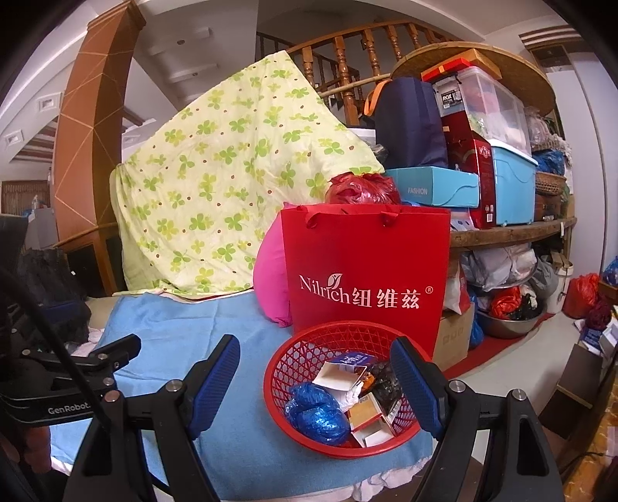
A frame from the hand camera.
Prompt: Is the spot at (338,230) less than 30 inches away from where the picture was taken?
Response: yep

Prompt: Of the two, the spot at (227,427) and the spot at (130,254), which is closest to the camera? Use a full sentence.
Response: Looking at the spot at (227,427) and the spot at (130,254), what sits nearer the lens is the spot at (227,427).

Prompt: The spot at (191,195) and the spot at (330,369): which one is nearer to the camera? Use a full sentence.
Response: From the camera's viewpoint, the closer of the spot at (191,195) and the spot at (330,369) is the spot at (330,369).

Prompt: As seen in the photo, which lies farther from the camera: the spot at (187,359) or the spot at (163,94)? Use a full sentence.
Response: Comparing the spot at (187,359) with the spot at (163,94), the object at greater depth is the spot at (163,94).

